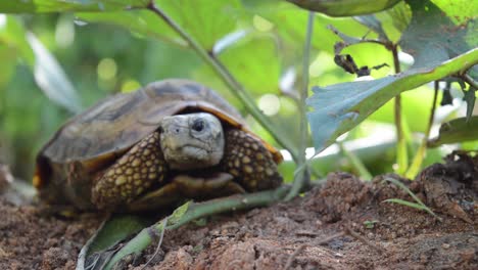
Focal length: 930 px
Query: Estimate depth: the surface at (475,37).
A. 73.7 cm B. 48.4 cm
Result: B. 48.4 cm
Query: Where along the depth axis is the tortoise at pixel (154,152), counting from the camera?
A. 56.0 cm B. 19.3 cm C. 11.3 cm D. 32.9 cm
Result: A. 56.0 cm
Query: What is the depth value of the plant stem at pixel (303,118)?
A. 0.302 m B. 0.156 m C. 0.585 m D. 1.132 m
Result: C. 0.585 m
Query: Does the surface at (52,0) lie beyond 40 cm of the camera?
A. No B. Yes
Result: B. Yes
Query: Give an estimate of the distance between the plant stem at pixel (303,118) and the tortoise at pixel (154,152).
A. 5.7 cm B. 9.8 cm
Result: B. 9.8 cm
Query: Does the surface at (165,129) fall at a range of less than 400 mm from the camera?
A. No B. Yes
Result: A. No
